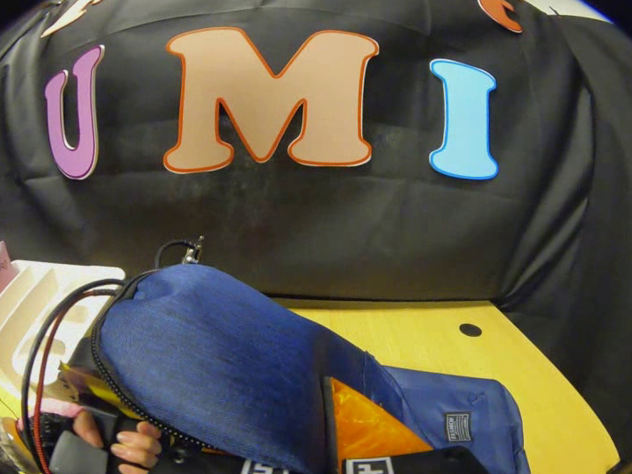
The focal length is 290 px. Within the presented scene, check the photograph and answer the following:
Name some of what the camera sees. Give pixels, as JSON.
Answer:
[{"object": "yellow wooden table", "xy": [544, 404]}]

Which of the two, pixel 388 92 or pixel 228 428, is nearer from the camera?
pixel 228 428

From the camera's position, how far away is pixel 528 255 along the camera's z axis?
0.553 m

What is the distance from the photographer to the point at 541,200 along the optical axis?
1.655ft

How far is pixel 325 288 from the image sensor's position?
55.7 cm

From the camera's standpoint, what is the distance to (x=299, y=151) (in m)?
0.442

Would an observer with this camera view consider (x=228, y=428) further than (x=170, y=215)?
No

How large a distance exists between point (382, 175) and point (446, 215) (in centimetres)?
15.9

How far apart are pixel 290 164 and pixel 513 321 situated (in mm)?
741

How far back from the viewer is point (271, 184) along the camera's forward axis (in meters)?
0.462

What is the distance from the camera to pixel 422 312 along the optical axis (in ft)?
1.883

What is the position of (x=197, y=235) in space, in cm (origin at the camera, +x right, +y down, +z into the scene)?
(-21.7, -0.7, 48.8)

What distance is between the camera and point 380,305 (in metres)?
0.596

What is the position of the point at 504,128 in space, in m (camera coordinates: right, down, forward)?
(0.380, -0.262, 0.447)

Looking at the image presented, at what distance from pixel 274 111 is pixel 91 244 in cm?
49.4

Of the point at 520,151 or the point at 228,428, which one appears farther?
the point at 520,151

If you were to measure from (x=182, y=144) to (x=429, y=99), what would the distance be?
43.4 cm

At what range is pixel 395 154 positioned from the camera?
0.459 m
